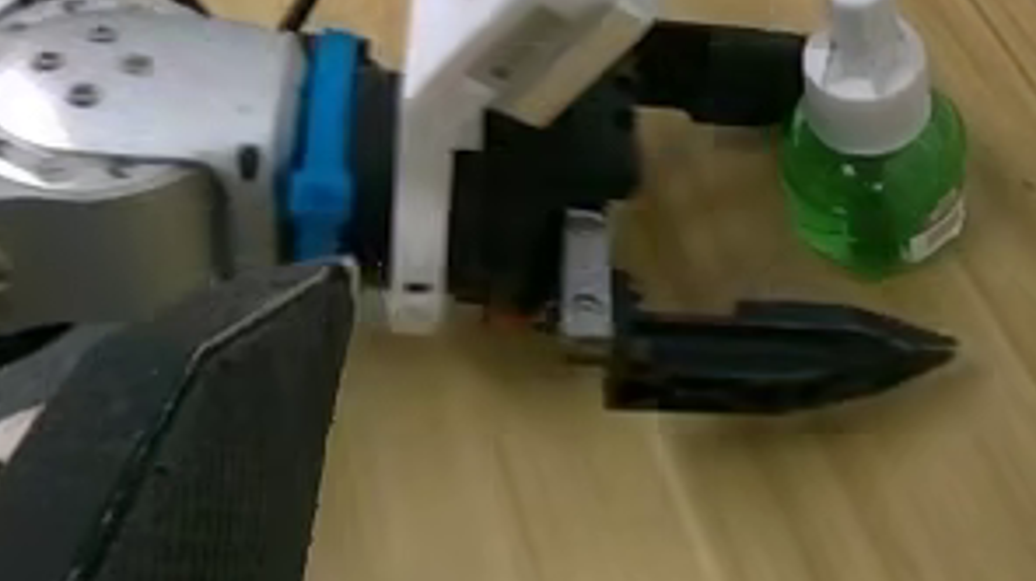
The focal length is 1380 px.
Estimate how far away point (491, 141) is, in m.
0.26
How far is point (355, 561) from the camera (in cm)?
28.4
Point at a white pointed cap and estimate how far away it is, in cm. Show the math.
Position in the image: (866, 103)
Edge pixels: (806, 59), (925, 59)
Span in pixels = 925 − 806 = 119 px
Physical span ≈ 2.5 cm
Distance from the camera = focal length × physical span / span in pixels = 1380 × 2.5 / 119 = 29.0 cm
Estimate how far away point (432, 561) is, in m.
0.28
